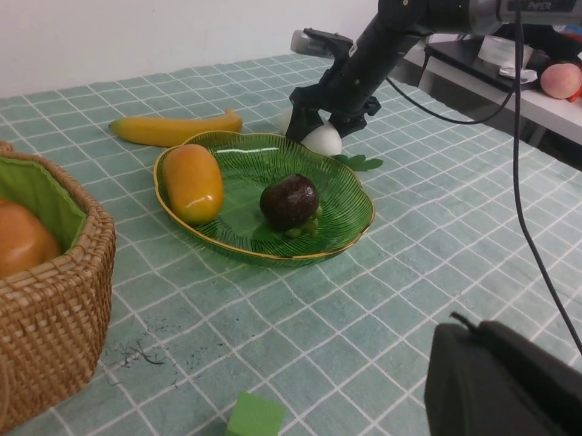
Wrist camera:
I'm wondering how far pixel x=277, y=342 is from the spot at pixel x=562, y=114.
41.6 inches
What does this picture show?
A black robot hand reaches for a white object on a light grey table, next to a green tray and other produce-like items.
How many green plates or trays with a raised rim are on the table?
There is one green tray on the table.
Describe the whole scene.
A light grey table holds a round green tray with an orange item and a dark purple one in it, and a long yellow item lies behind the tray. A woven basket stands at the left, and a black robot arm with a hand reaches in from the top right towards a white object. A bright green object and a blurry dark shape are at the bottom edge.
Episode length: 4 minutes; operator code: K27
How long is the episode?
4 minutes
